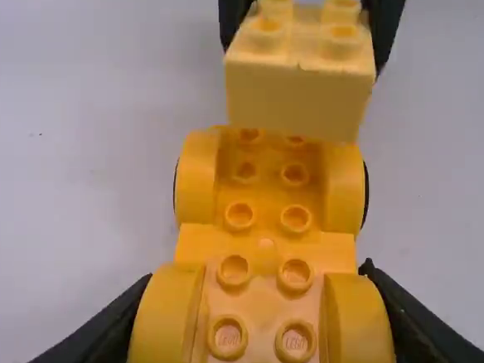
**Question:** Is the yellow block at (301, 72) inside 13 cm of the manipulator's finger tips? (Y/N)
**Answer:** Y

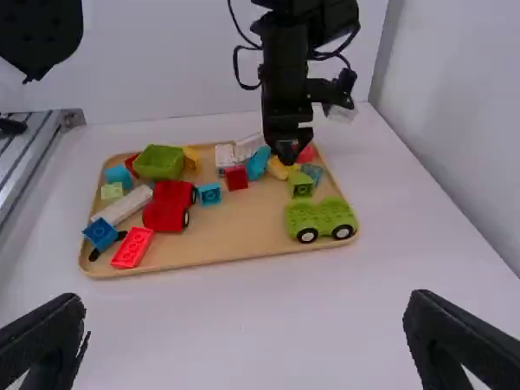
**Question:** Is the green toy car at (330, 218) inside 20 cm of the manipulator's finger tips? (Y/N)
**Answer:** N

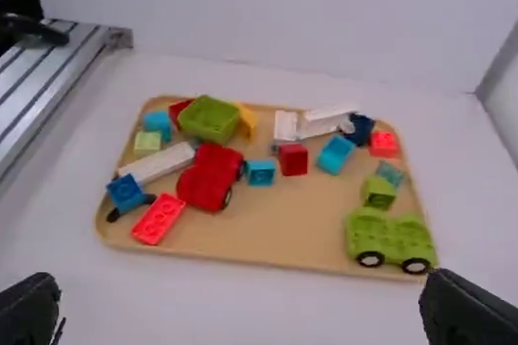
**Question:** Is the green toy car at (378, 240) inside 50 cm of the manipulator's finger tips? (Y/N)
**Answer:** Y

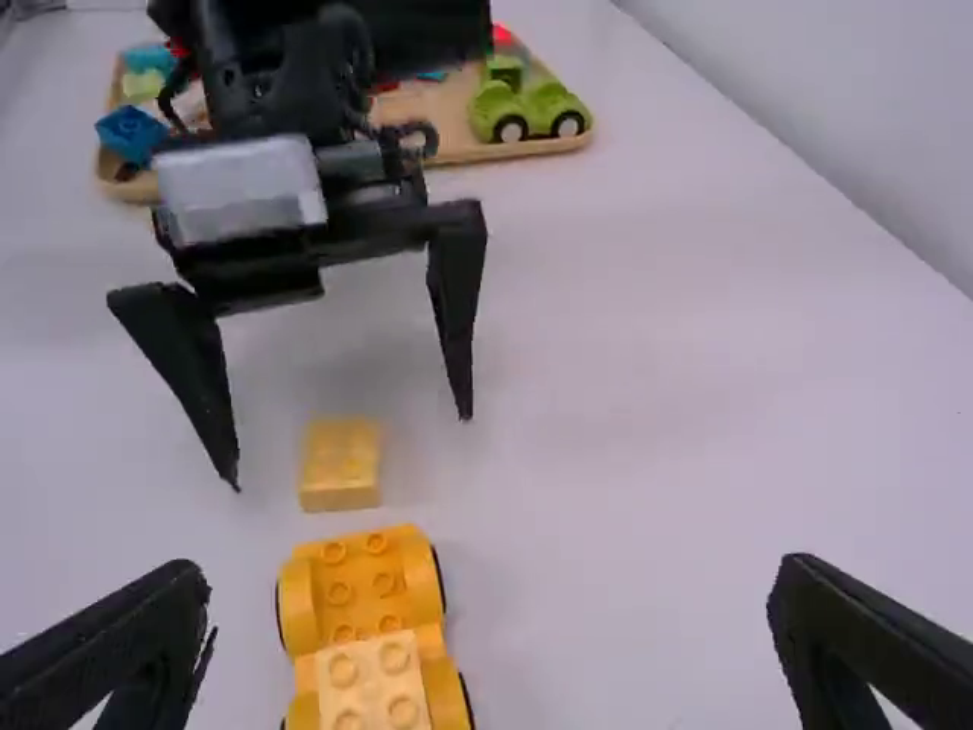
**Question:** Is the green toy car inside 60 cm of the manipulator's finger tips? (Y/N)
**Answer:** Y

